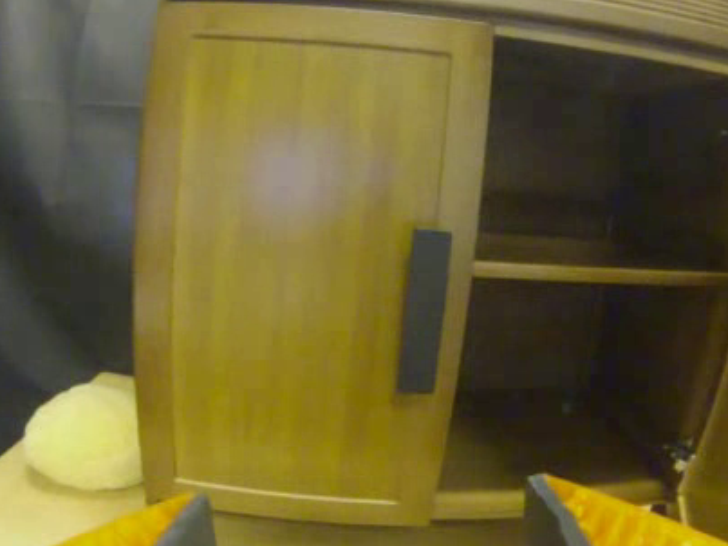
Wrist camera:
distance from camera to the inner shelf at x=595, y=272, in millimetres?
It's about 479 mm away.

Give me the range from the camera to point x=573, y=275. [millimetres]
Looks like 478 mm.

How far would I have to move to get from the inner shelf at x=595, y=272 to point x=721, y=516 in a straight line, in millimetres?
It comes to 303 mm.

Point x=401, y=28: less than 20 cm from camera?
no

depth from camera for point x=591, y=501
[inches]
5.3 in from the camera.

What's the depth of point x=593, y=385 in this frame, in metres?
Roughly 0.838 m from the viewpoint.

